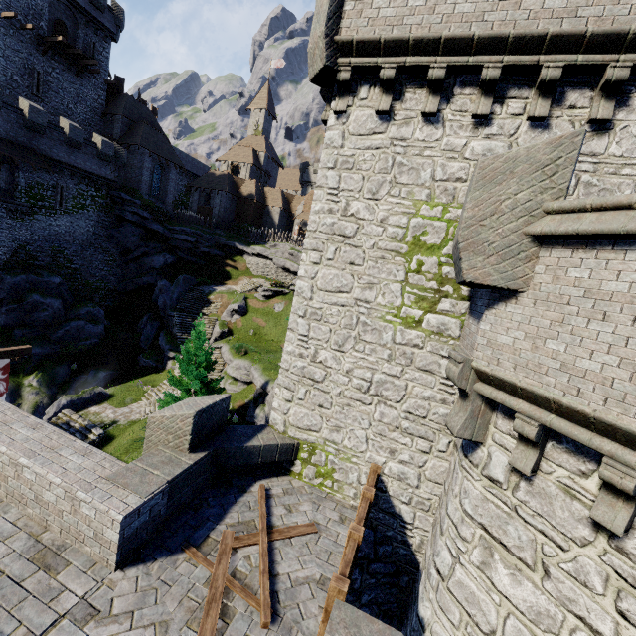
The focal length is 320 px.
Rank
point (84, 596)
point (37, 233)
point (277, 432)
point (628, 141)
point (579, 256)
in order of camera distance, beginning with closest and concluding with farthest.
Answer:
point (579, 256)
point (84, 596)
point (628, 141)
point (277, 432)
point (37, 233)

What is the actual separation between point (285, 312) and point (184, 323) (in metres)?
10.1

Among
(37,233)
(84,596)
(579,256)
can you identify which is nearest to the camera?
(579,256)

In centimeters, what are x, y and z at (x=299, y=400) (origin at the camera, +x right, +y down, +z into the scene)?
(-48, 215, 823)

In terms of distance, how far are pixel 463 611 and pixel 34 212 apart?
3839cm

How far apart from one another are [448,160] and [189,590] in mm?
9274

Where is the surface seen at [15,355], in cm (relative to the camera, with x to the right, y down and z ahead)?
(-1126, 139, 1183)

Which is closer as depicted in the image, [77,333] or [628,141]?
[628,141]

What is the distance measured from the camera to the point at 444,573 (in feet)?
19.2

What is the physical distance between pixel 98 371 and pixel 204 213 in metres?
28.1

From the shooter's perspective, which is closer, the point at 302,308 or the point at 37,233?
the point at 302,308

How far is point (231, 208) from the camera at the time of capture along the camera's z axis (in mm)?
48031

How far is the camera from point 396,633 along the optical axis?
13.7 ft

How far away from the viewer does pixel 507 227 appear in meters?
4.63

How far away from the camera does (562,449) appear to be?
441cm

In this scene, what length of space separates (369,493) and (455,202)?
6.35m

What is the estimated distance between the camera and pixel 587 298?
3.96 meters

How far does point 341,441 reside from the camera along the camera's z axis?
312 inches

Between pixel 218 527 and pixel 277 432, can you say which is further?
pixel 277 432

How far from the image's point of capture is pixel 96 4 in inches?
1288

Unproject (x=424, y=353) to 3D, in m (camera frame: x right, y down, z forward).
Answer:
(2.39, 0.79, 7.12)

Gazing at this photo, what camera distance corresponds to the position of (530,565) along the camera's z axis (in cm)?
460

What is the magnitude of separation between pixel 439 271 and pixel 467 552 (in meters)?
5.23
